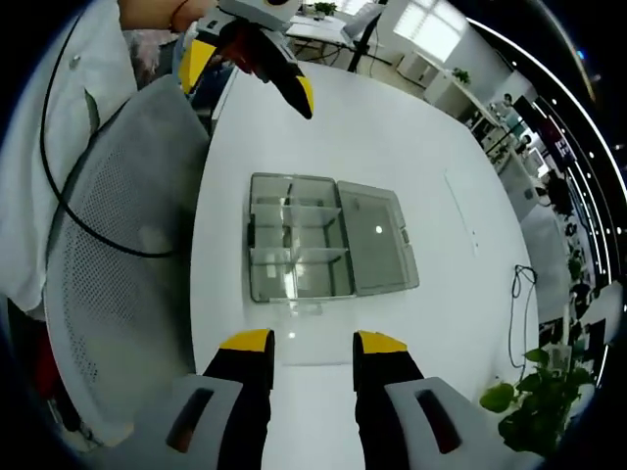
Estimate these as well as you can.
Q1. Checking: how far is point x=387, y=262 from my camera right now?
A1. 28.1 cm, roughly.

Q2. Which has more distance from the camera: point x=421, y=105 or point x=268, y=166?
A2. Looks like point x=421, y=105.

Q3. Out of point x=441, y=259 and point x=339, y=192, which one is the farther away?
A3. That's point x=441, y=259.

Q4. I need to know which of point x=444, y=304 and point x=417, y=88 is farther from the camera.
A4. The farther one is point x=417, y=88.

